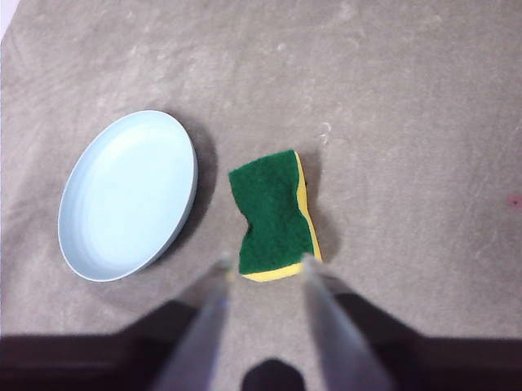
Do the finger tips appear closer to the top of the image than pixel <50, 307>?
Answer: yes
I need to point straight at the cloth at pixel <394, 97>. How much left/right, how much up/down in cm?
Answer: right 11.2 cm and up 3.5 cm
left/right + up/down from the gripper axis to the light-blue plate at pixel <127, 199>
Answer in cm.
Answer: left 16.3 cm and down 8.9 cm
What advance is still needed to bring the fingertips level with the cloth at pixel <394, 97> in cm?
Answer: 21.8 cm
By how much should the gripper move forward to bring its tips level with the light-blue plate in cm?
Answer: 28.5 cm
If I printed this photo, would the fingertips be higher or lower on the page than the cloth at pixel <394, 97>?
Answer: lower
